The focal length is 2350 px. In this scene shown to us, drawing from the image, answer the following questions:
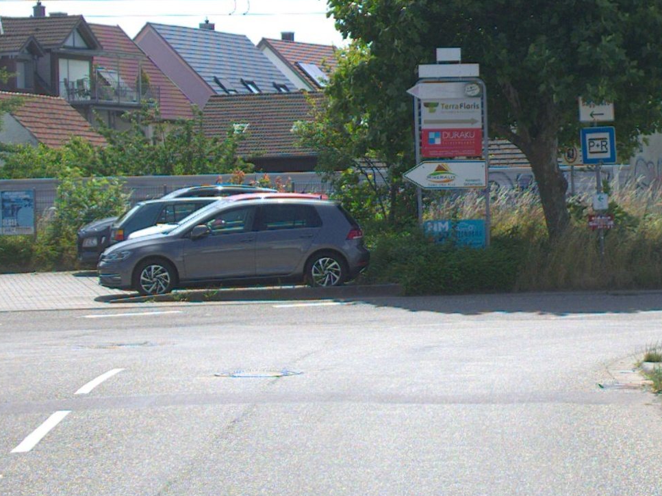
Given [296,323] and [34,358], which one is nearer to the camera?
[34,358]

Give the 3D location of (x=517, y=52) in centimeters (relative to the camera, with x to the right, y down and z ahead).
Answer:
(300, -312, 3752)

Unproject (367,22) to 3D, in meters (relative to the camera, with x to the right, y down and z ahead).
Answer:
(0.61, -3.71, 38.87)

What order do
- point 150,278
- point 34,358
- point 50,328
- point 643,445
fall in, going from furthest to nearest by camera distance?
point 150,278, point 50,328, point 34,358, point 643,445

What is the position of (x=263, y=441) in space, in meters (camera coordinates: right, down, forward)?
(-0.43, 1.24, 15.12)

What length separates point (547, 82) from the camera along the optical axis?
3960 cm

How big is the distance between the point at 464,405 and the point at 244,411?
5.77ft

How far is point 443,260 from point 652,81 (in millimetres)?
4971

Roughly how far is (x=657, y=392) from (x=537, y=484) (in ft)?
21.3

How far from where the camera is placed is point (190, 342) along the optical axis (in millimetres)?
26385

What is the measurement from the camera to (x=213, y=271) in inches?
1423

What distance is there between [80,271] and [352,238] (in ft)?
28.5

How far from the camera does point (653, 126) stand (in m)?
40.9

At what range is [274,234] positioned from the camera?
3625cm

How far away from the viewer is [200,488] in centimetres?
1266

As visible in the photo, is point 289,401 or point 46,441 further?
point 289,401

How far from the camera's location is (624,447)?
14.9m

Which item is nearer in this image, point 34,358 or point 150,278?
point 34,358

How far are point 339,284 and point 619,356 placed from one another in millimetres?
12801

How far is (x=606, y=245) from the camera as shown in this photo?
3767 centimetres

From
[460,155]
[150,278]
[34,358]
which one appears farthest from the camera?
[460,155]

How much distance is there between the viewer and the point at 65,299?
35.5 meters

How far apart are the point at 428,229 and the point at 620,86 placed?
7.00 meters
